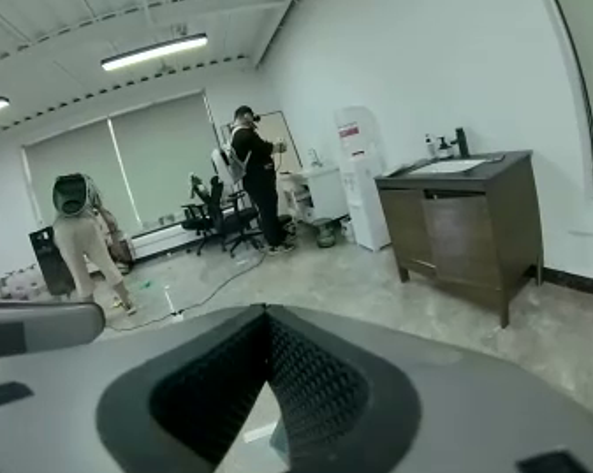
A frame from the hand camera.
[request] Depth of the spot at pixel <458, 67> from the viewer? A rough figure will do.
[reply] Looks like 1.2 m.
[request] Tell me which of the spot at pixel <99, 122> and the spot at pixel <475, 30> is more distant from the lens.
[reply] Farther: the spot at pixel <99, 122>
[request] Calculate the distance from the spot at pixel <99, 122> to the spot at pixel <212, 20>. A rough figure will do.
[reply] approx 2.6 m
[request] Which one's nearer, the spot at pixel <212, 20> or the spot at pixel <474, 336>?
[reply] the spot at pixel <474, 336>
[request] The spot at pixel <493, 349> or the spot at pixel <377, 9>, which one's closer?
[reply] The spot at pixel <493, 349> is nearer the lens.
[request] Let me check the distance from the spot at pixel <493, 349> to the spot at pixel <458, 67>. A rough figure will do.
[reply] That's roughly 1.5 m.
